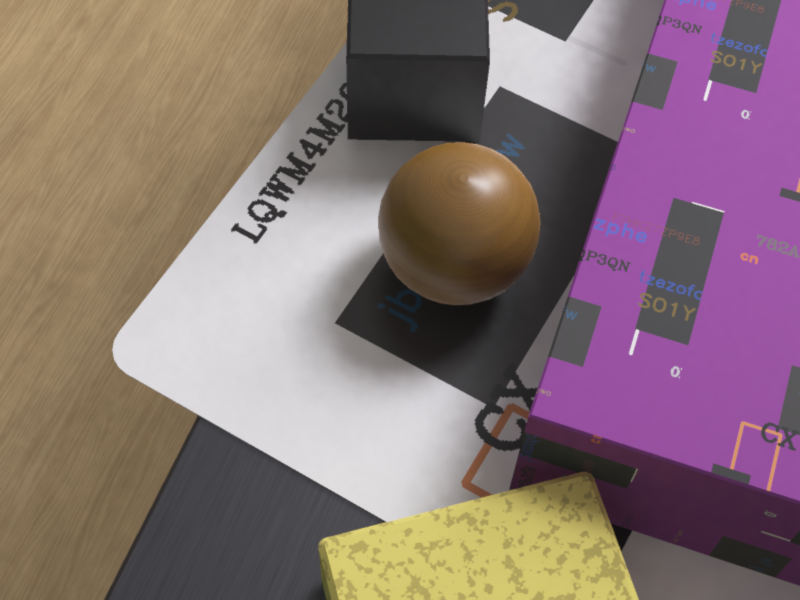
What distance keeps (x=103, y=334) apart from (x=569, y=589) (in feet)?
2.86

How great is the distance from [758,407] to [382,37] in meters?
0.19

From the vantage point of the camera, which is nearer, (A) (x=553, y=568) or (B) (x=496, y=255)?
(A) (x=553, y=568)

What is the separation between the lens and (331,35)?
1.38 m

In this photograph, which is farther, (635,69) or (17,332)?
(17,332)

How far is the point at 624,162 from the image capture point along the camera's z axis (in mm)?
441

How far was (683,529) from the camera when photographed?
1.405ft

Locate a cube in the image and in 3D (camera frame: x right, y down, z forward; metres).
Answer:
(417, 69), at (0.006, -0.083, 0.479)

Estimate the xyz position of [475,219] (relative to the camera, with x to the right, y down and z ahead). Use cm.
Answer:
(2.5, -2.6, 43.9)

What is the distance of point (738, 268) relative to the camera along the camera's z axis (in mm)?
423

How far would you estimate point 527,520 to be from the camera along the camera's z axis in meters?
0.40

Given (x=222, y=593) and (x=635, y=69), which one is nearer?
(x=222, y=593)

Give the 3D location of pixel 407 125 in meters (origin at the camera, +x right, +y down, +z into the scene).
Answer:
(0.003, -0.067, 0.509)

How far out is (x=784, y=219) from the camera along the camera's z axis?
43.2 centimetres

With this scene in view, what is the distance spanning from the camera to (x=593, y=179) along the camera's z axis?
20.17 inches

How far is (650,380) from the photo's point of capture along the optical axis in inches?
15.86

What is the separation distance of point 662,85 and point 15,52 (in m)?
1.03

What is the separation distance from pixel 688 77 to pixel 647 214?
2.34 inches
